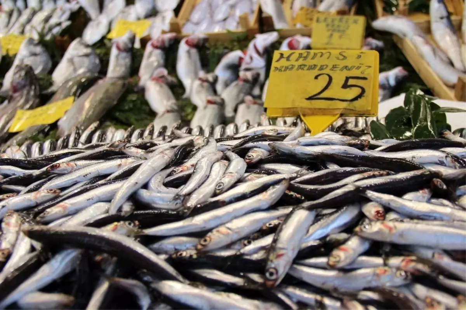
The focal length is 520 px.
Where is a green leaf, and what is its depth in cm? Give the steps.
Location: (423, 121)
Endpoints: (421, 97), (425, 137)
Span in the image = sqrt((425 - 421)^2 + (137 - 97)^2) = 40 px
True span: about 5.3 cm
Depth = focal length * true span / span in the image = 520 * 5.3 / 40 = 68.9 cm
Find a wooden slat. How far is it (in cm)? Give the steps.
Location: (424, 70)
Endpoints: (394, 35), (450, 99)
Span in the image = sqrt((450 - 394)^2 + (99 - 35)^2) = 85 px
True span: about 15.1 cm
Depth = focal length * true span / span in the image = 520 * 15.1 / 85 = 92.4 cm
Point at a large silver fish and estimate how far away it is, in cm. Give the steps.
Location: (92, 104)
Endpoints: (58, 132), (123, 80)
Span in the image = sqrt((123 - 58)^2 + (132 - 80)^2) = 83 px
True span: about 15.7 cm
Depth = focal length * true span / span in the image = 520 * 15.7 / 83 = 98.4 cm
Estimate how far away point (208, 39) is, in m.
1.100
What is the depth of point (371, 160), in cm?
56.0
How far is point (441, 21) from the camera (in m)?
0.999
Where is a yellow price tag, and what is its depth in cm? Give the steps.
Location: (323, 84)
Endpoints: (268, 87), (378, 80)
Span in the image = sqrt((378 - 268)^2 + (87 - 80)^2) = 110 px
True span: about 15.8 cm
Depth = focal length * true span / span in the image = 520 * 15.8 / 110 = 74.7 cm
